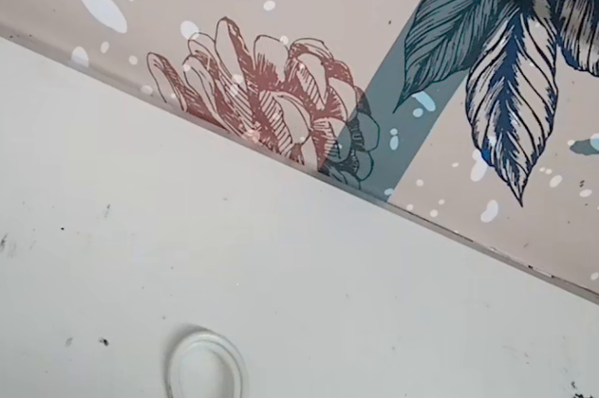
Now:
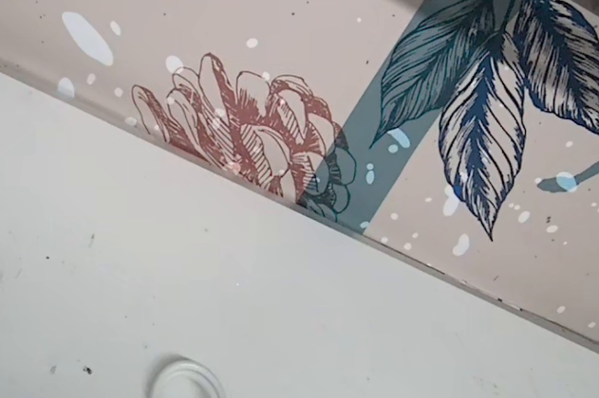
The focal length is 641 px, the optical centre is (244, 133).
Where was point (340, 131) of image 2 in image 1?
[362, 95]
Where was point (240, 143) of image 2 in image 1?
[259, 110]
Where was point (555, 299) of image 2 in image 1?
[589, 266]
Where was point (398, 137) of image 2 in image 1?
[423, 101]
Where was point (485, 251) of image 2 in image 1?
[515, 217]
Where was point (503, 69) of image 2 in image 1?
[534, 26]
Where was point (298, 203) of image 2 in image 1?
[320, 170]
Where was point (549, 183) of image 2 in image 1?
[582, 145]
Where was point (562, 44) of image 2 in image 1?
out of view
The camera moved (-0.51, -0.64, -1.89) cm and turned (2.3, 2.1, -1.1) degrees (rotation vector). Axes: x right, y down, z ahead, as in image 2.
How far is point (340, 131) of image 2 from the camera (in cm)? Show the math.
Same point in image 1: (362, 95)
Lens distortion: small
With the camera's turn undone = (362, 95) rotated by (-2.3, -2.1, 1.1) degrees = (338, 123)
Shift in y = 123 - 131 = -8 px, too small to triangulate
Estimated depth: about 69.5 cm
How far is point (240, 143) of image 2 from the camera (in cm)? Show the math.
Same point in image 1: (259, 110)
Lens distortion: small
With the camera's turn undone = (259, 110) rotated by (-2.3, -2.1, 1.1) degrees = (236, 136)
Shift in y = 136 - 143 = -7 px, too small to triangulate
Estimated depth: about 70.6 cm
